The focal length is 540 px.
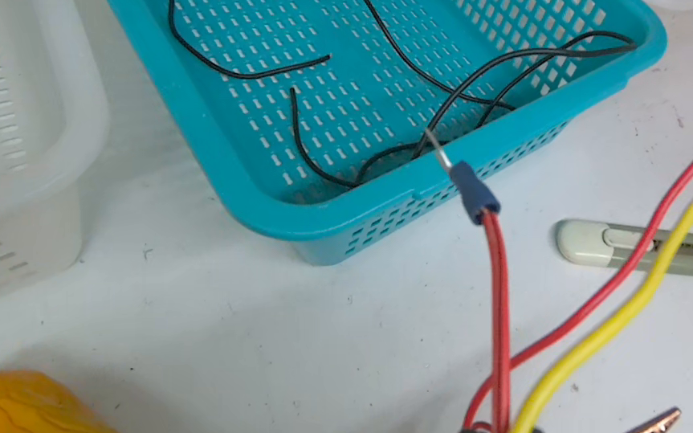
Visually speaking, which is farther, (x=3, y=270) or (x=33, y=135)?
(x=33, y=135)

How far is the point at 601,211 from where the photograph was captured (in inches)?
13.20

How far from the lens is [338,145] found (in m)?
0.361

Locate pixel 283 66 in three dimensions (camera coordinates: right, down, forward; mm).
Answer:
(-39, -98, 391)

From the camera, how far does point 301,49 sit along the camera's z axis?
1.330ft

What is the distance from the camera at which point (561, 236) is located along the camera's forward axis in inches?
12.50

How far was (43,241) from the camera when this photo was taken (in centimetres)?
27.9

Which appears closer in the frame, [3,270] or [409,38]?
[3,270]

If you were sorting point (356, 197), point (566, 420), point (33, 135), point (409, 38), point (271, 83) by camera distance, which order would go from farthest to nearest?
point (409, 38) → point (271, 83) → point (33, 135) → point (566, 420) → point (356, 197)

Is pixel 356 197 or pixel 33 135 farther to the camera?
pixel 33 135

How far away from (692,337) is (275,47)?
1.098 feet

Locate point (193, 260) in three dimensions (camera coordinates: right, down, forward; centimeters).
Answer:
(-7.5, 2.0, 32.5)

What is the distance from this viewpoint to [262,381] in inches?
11.46

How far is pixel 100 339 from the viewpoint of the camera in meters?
0.306

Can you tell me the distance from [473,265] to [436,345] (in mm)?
51

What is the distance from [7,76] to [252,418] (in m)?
0.247

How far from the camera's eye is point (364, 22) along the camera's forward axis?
422 millimetres

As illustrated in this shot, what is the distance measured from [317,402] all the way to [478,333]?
8.7 centimetres

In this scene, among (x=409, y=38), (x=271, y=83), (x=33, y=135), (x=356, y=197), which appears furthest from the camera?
(x=409, y=38)

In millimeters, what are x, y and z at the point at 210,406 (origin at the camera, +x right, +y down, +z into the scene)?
(-56, 80, 287)

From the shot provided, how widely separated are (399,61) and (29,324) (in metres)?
0.253

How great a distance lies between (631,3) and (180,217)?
0.288m

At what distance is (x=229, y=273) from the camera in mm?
320
